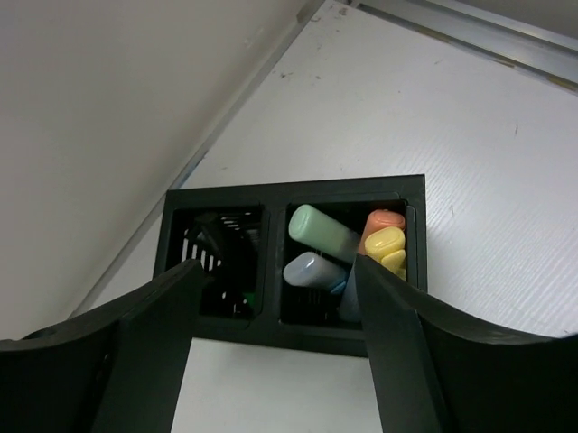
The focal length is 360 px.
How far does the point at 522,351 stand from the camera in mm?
43

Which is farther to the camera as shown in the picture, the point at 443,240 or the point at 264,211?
the point at 443,240

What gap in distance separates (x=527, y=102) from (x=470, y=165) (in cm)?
7.7

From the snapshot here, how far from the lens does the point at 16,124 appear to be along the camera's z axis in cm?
29.8

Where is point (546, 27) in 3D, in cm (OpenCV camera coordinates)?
(24.8, -18.5, 34.2)

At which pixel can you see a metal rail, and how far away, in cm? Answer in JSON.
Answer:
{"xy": [470, 36], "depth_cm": 36.4}

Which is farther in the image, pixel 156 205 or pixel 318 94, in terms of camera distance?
pixel 156 205

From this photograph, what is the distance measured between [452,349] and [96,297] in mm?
478

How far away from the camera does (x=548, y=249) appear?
28.6cm

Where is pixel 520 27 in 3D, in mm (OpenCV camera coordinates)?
(225, -188, 346)

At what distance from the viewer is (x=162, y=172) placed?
17.43 inches

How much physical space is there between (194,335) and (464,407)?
20.0cm

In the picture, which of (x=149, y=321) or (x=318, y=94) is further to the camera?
(x=318, y=94)

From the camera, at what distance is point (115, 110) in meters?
0.353

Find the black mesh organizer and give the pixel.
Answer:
(298, 329)

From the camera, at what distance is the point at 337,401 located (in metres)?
0.313

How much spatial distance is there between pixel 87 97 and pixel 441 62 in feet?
1.133

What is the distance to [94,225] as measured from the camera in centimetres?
41.5

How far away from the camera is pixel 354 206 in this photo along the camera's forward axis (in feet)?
0.735
